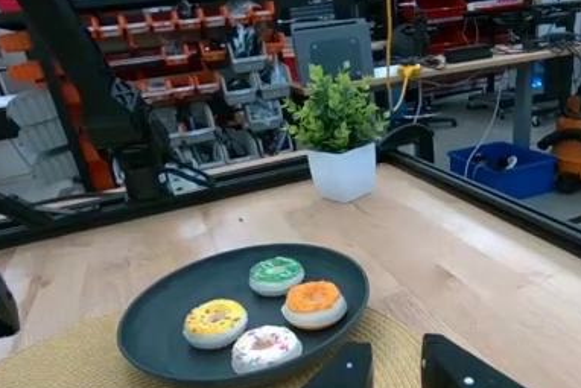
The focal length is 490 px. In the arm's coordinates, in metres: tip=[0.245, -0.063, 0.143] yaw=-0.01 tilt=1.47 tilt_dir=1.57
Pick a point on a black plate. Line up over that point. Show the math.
Black plate: at (149, 337)
Spot straight below the gripper: below the picture
Gap right in the picture ≈ -0.181 m
Gap up in the picture ≈ 0.229 m
Picture right, in the arm's axes = (cos(yaw), sin(yaw)) = (cos(-0.01), sin(-0.01)) = (1.000, -0.010)
Picture up, in the arm's axes = (-sin(yaw), cos(yaw)) = (0.010, 1.000)
Move = gap right × picture right + gap up × picture up = -0.181 × (1.000, -0.010) + 0.229 × (0.010, 1.000) = (-0.179, 0.231) m
Goal = tip + move = (0.245, -0.063) + (-0.179, 0.231) = (0.066, 0.168) m
Length of the move = √((-0.179)² + 0.231²) = 0.292 m
Already lined up (within 0.02 m)? 0.292 ≥ 0.02, so no
